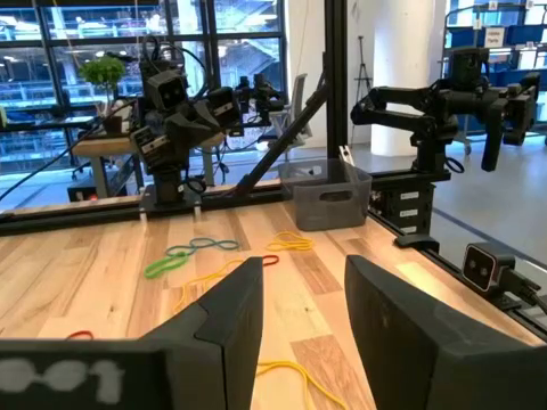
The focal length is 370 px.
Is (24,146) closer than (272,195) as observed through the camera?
No

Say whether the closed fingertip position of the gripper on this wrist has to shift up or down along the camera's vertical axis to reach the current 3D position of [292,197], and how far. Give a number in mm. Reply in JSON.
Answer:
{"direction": "up", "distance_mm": 34}

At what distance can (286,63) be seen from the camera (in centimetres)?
412.2

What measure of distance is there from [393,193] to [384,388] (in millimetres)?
811

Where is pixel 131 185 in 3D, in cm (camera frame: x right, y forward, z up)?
(-116.4, 303.0, 16.3)

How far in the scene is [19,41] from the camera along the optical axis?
3842 mm

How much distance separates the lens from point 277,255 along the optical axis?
55.3cm

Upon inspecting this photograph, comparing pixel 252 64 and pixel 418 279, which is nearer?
pixel 418 279

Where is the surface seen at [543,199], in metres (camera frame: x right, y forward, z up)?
(2.265, 3.071, 0.043)

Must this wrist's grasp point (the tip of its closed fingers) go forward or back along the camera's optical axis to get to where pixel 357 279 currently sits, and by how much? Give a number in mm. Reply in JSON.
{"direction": "back", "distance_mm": 17}

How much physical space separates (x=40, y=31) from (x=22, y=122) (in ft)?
3.193

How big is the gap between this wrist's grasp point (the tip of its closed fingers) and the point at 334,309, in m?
0.328

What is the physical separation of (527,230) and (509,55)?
8.887 ft

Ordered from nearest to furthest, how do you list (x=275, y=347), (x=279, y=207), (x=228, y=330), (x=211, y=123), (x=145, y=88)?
(x=228, y=330) → (x=275, y=347) → (x=211, y=123) → (x=145, y=88) → (x=279, y=207)

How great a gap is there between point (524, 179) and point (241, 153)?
9.316 ft

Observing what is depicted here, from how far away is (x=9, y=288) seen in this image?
0.505 m

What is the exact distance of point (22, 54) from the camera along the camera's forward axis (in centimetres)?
387.0

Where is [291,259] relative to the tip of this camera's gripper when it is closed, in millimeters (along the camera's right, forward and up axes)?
(16, 432, -59)

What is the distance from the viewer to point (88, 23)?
3.954 m

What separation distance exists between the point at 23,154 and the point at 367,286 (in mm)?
4883

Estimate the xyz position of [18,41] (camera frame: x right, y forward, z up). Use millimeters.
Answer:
(-2663, 3840, 1710)

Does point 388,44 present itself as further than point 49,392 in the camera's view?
Yes

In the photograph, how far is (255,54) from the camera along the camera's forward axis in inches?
165.67

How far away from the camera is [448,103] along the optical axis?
77.3 centimetres

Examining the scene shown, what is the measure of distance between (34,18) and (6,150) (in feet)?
4.682

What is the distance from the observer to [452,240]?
8.109 ft

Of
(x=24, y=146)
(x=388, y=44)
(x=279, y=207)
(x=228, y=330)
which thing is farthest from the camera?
(x=24, y=146)
